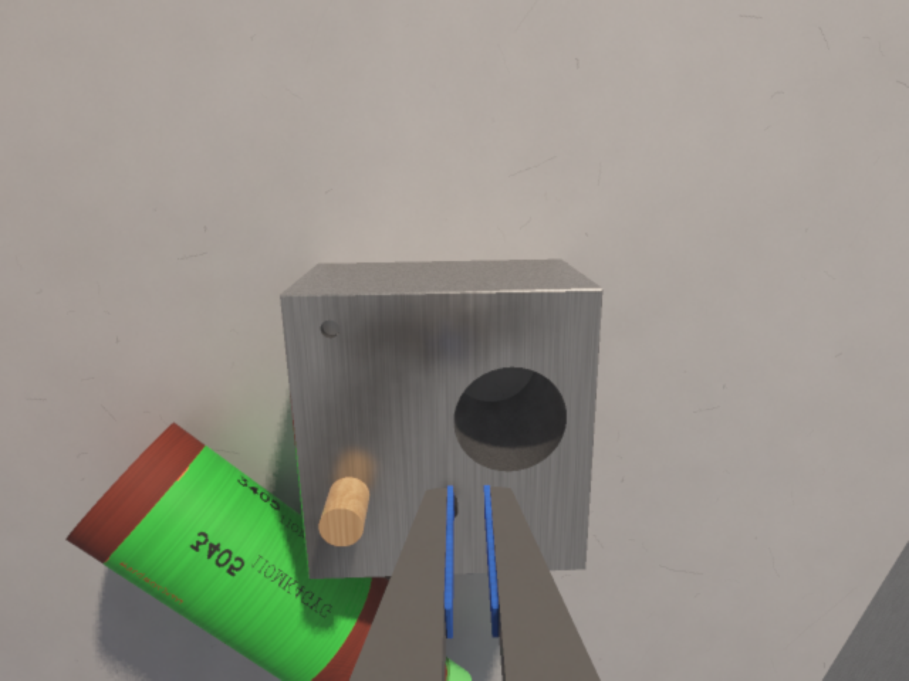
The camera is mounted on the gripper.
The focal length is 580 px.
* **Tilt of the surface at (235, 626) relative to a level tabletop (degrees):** 6
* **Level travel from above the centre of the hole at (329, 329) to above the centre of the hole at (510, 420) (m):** 0.062
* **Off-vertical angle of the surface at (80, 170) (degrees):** 90
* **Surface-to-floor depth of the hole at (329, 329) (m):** 0.003
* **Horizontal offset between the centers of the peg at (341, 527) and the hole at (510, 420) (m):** 0.057
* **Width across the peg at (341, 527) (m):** 0.013
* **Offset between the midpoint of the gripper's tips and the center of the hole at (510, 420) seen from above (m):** 0.017
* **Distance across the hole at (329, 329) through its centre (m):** 0.006
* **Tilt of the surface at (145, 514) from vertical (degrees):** 62
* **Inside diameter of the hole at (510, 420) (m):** 0.036
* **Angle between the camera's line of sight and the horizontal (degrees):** 73
